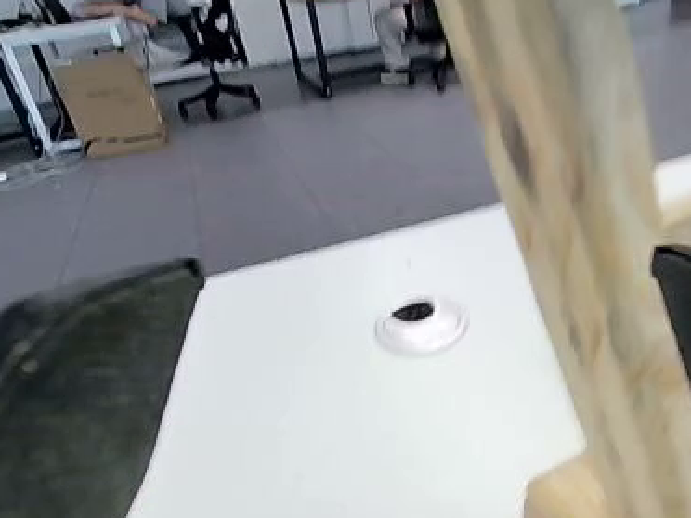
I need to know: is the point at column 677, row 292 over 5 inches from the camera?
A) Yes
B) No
B
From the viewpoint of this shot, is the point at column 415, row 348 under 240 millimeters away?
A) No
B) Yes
A
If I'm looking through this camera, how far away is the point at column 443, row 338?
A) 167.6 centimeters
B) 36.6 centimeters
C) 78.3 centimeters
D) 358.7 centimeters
B
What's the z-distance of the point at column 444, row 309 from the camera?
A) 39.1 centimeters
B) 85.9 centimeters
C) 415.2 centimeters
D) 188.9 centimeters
A
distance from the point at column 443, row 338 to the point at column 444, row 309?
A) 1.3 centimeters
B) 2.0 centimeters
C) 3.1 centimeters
C
